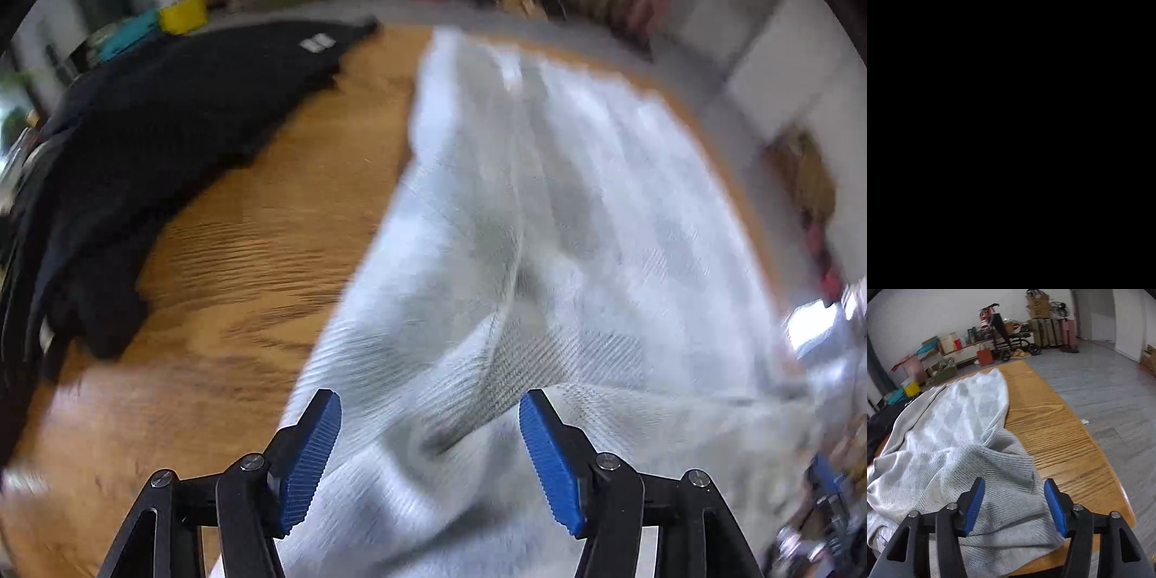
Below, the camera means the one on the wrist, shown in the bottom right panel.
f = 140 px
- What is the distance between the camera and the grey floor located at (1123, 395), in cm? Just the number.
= 101.4
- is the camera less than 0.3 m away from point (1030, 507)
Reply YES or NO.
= YES
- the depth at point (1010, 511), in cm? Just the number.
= 13.9
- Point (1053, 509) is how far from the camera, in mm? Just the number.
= 83
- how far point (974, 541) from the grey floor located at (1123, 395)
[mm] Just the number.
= 1593
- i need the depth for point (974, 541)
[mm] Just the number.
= 120
